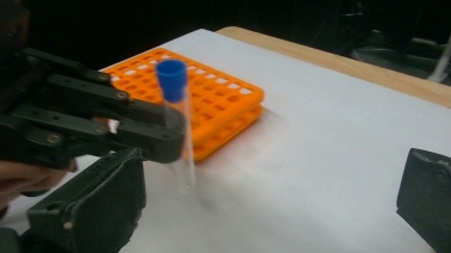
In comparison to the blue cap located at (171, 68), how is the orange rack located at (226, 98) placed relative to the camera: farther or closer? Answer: farther
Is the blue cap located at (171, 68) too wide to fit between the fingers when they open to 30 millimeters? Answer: no
